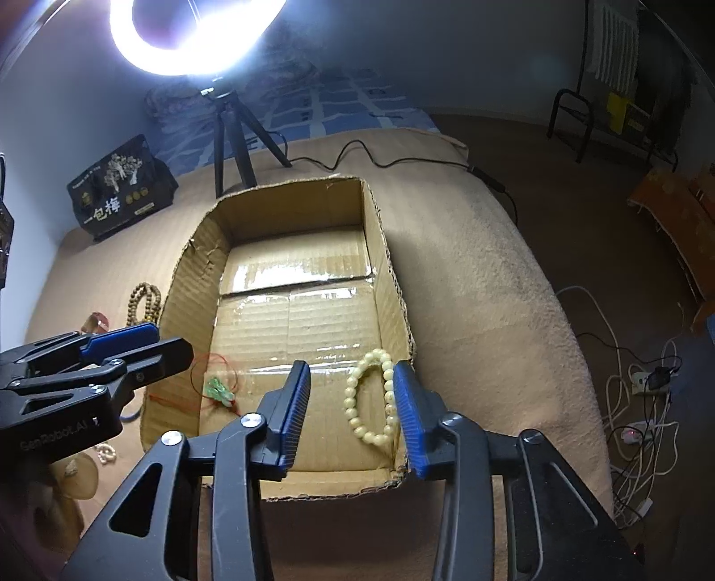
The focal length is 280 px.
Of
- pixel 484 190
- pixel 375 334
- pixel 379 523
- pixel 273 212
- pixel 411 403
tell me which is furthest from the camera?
pixel 484 190

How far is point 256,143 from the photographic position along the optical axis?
53.5 cm

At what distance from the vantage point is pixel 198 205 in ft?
1.270

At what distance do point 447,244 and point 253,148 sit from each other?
1.596 ft

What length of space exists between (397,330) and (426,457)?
10.8cm

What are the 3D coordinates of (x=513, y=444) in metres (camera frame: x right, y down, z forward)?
(0.051, 0.047, 0.066)

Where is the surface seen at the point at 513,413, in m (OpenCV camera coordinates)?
(0.125, 0.090, 0.171)

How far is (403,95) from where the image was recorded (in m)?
0.680

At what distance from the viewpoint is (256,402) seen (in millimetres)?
194

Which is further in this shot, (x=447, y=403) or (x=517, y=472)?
(x=447, y=403)

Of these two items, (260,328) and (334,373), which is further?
(260,328)

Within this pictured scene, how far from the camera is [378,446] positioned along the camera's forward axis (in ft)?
0.549

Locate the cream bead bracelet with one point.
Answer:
(373, 398)

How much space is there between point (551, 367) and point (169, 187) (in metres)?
0.617

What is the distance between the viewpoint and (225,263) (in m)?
0.279

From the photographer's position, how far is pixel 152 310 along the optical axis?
26.2 centimetres

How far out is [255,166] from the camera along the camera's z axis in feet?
1.410

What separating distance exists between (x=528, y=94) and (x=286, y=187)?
1.847 m
